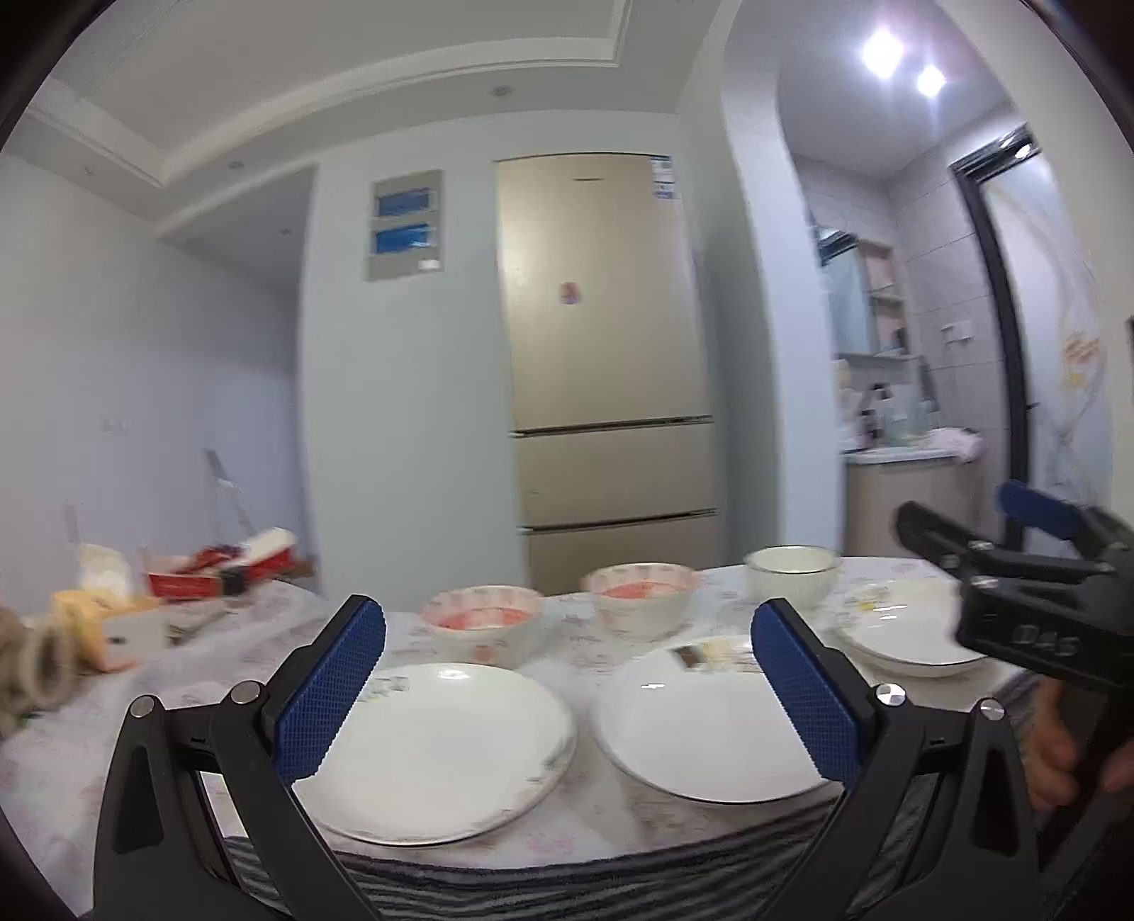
Question: If the white bowl at (659, 615) is the reference, is the dish at (439, 753) farther from the camera or closer? Format: JSON
Answer: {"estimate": "closer"}

Question: is the white bowl at (659, 615) less than 230 mm across
Format: JSON
Answer: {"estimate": true}

Question: To put the dish at (439, 753) where the white bowl at (659, 615) is, should it go right or left in the photo? Format: JSON
Answer: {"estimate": "right"}

